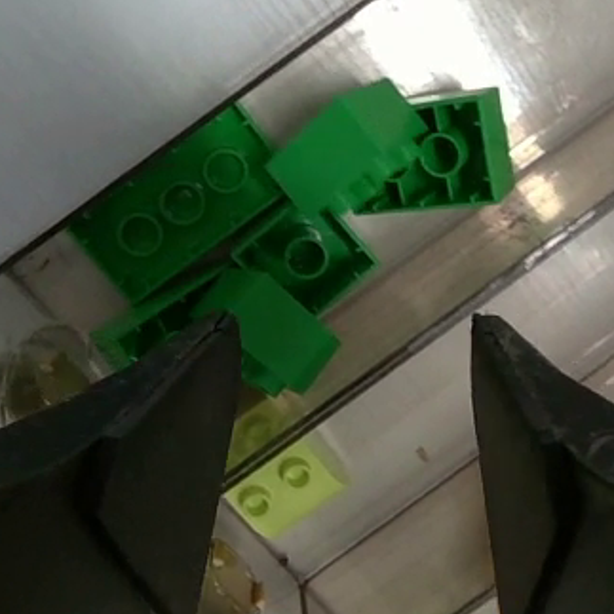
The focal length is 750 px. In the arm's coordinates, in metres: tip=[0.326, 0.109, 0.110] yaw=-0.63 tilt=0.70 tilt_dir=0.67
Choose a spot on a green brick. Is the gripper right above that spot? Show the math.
Green brick: at (462, 164)
Spot straight below the gripper: (308, 249)
Gap right in the picture ≈ 0.045 m
Gap up in the picture ≈ 0.024 m
Picture right, in the arm's axes = (cos(yaw), sin(yaw)) = (cos(-0.63), sin(-0.63)) = (0.808, -0.589)
Picture up, in the arm's axes = (-sin(yaw), cos(yaw)) = (0.589, 0.808)
Move = gap right * picture right + gap up * picture up = 0.045 * (0.808, -0.589) + 0.024 * (0.589, 0.808) = (0.050, -0.007) m
New position = tip + move = (0.326, 0.109) + (0.050, -0.007) = (0.376, 0.102) m
Distance to move = sqrt(0.050^2 + (-0.007)^2) = 0.050 m
Lined up (within 0.02 m)? 0.050 >= 0.02, so no
